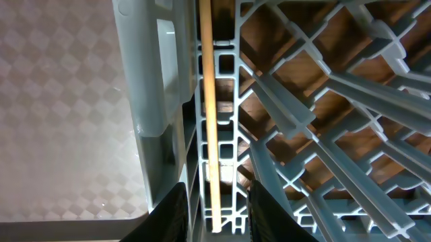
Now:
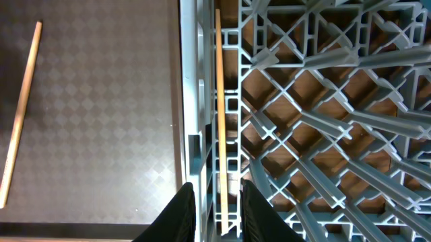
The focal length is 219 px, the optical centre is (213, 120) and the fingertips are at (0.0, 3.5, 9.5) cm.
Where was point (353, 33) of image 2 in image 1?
out of view
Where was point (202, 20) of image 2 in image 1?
out of view
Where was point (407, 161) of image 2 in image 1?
out of view
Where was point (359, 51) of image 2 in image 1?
out of view
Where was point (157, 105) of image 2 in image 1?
[111, 66]
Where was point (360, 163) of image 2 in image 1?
[401, 143]
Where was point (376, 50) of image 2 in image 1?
out of view
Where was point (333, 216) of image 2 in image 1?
[351, 205]
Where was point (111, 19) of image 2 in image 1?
out of view
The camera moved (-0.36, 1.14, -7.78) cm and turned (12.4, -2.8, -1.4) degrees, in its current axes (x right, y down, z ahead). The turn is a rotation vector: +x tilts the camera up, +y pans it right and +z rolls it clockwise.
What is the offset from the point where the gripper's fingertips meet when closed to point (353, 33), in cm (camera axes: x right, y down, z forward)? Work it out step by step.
Same point in image 1: out of view, so can't triangulate
Estimated depth ≈ 21.1 cm
Right of the camera ≈ 13.6 cm
Down from the camera ≈ -8.5 cm
From the fingertips = (right, down, depth) - fingertips = (13.6, -8.5, 21.1) - (0.0, 3.5, 9.5) = (13.6, -12.0, 11.6) cm
If I closed now, would that point be between the fingertips? no
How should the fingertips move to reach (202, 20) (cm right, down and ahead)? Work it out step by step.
Same point in image 1: out of view, so can't triangulate
Estimated depth ≈ 16.2 cm
Right of the camera = (x - centre x) * depth / focal length = (202 - 213) * 16.2 / 219 = -0.8 cm
Down from the camera = (y - centre y) * depth / focal length = (20 - 120) * 16.2 / 219 = -7.4 cm
From the fingertips = (right, down, depth) - fingertips = (-0.8, -7.4, 16.2) - (0.0, 3.5, 9.5) = (-0.8, -10.9, 6.7) cm
If I closed now, would that point be between the fingertips? no
